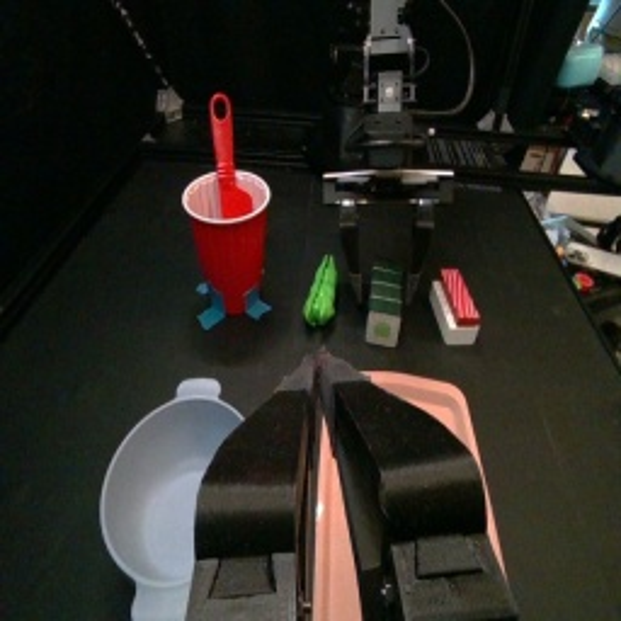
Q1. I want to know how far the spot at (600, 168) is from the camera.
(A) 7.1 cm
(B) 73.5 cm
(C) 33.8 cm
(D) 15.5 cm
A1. B

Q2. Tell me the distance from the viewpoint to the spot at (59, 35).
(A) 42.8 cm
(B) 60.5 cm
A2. B

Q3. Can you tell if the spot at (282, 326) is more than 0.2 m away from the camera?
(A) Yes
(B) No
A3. A

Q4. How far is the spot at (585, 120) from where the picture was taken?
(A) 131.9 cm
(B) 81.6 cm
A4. B

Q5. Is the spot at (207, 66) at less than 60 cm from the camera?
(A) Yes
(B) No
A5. B

